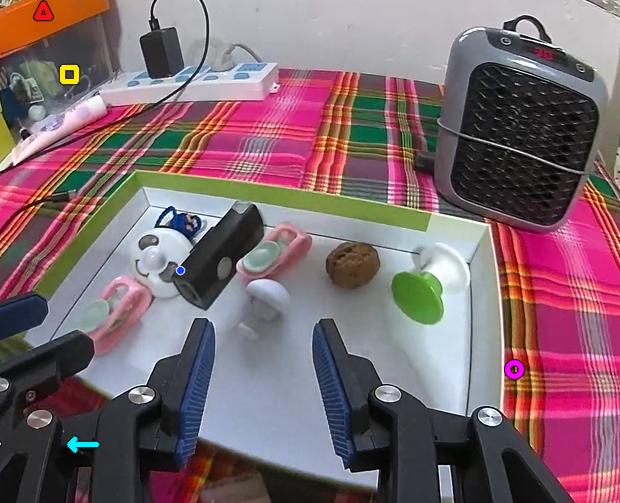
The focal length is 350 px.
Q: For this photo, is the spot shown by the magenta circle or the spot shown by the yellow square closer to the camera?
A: The nearer to the camera, of the spot shown by the magenta circle and the spot shown by the yellow square, is the spot shown by the magenta circle.
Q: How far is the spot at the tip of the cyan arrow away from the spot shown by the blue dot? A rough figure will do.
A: The direct distance between the spot at the tip of the cyan arrow and the spot shown by the blue dot works out to 121 millimetres.
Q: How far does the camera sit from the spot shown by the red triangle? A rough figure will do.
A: The distance from the camera to the spot shown by the red triangle is 292 millimetres.
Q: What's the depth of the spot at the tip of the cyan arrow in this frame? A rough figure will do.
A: Measured from the camera, the spot at the tip of the cyan arrow is 57 millimetres away.
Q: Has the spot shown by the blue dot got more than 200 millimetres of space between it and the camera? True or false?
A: False
